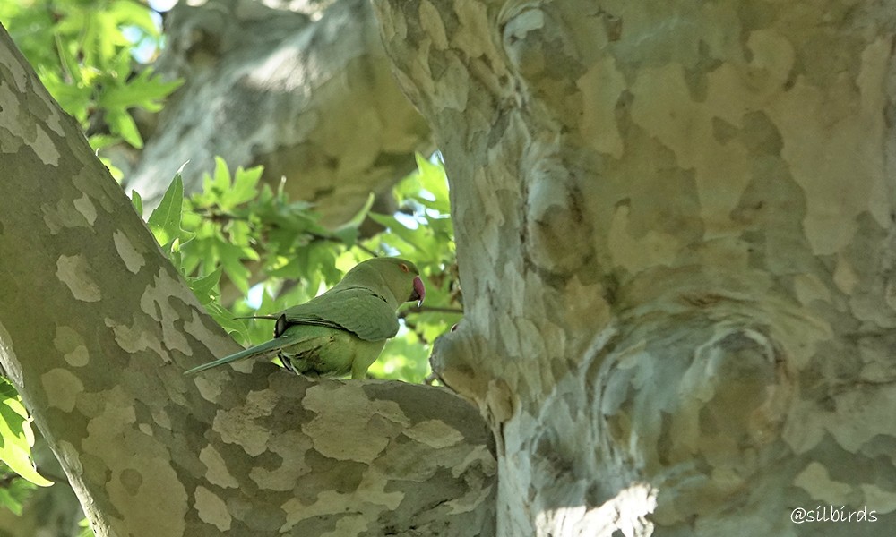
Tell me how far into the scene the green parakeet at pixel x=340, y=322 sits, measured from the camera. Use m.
1.630 meters.

